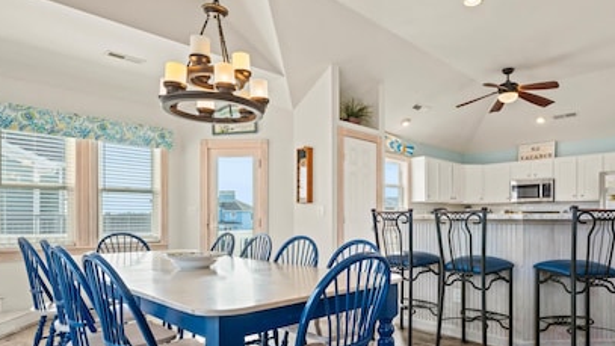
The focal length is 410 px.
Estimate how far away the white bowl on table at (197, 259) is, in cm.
253.7
